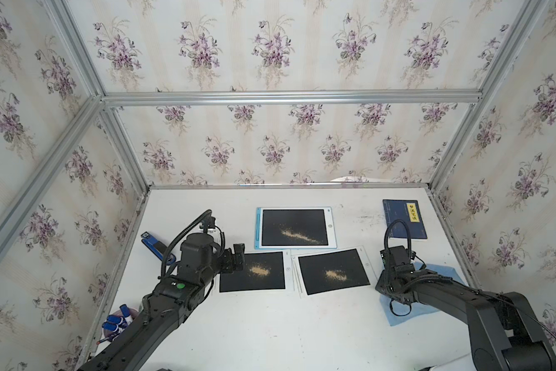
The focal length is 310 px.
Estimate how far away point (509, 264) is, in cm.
90.1
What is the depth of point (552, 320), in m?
0.765
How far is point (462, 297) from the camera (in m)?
0.529
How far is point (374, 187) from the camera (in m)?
1.246
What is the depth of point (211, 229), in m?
0.722
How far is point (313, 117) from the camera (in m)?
1.070
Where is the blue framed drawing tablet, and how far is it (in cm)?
(276, 228), 109.8 cm
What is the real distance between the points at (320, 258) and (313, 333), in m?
0.248
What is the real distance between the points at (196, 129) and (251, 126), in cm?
19.4
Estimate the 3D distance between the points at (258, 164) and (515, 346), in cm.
95.6
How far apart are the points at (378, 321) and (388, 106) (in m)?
0.699
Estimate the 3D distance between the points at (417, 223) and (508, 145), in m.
0.360
